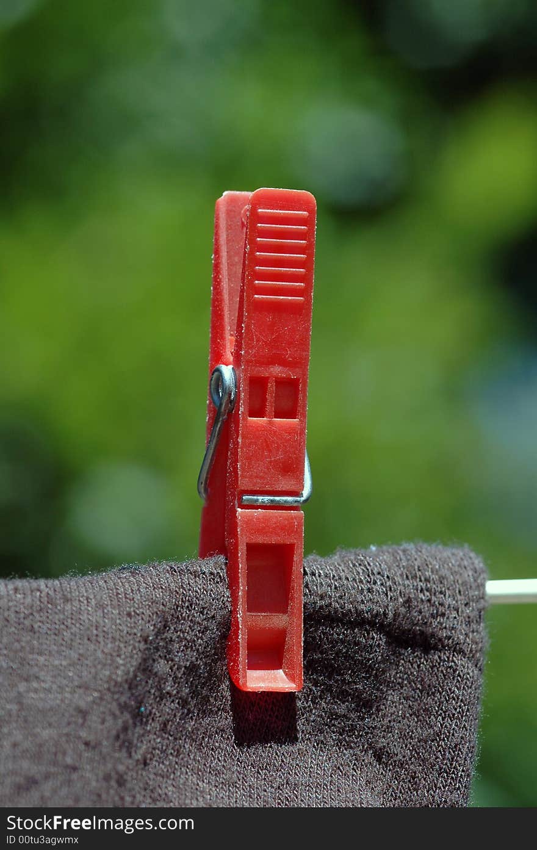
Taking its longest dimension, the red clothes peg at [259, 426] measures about 7 cm.
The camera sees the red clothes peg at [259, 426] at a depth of 19 cm.
